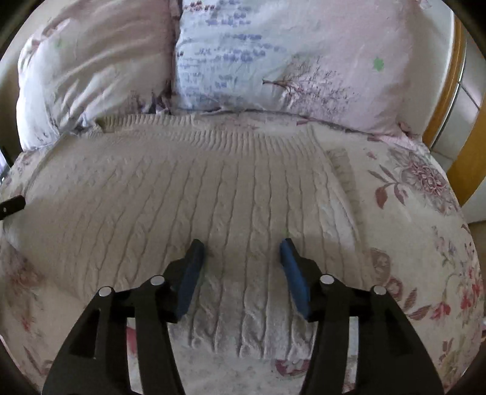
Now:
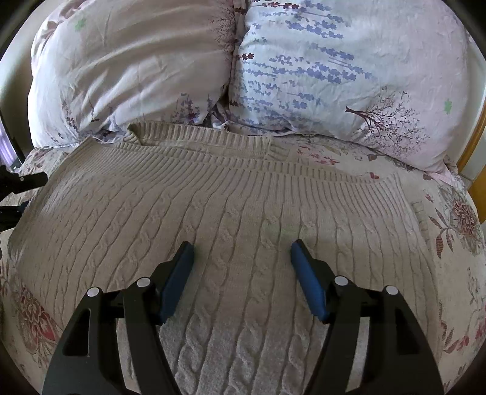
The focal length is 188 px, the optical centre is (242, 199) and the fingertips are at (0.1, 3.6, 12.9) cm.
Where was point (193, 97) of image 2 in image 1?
[140, 92]
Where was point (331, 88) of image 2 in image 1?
[245, 66]
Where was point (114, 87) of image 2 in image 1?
[84, 91]
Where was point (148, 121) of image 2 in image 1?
[109, 115]
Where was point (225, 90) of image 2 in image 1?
[169, 83]
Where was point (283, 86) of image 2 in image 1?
[206, 72]
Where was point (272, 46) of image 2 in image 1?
[196, 43]
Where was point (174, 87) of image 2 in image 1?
[126, 86]
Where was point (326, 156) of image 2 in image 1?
[249, 124]
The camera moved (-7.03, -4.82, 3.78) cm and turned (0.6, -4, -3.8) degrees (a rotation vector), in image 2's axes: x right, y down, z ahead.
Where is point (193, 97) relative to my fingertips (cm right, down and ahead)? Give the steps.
Same point in image 1: (140, 92)
Lens distortion: too large to triangulate
Depth by eye ≈ 19.4 cm
Right of the camera ≈ -5.8 cm
Down from the camera ≈ -12.1 cm
From the fingertips = (right, down, depth) − fingertips = (-5.8, -12.1, 19.4) − (0.1, 3.6, 12.9) = (-5.9, -15.7, 6.5) cm
Between the fingers? no
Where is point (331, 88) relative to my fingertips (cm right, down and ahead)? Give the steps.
Same point in image 1: (245, 66)
Lens distortion: too large to triangulate
Depth by eye ≈ 16.8 cm
Right of the camera ≈ 10.0 cm
Down from the camera ≈ -12.4 cm
From the fingertips = (right, down, depth) − fingertips = (10.0, -12.4, 16.8) − (0.1, 3.6, 12.9) = (9.9, -16.0, 3.9) cm
Between the fingers? no
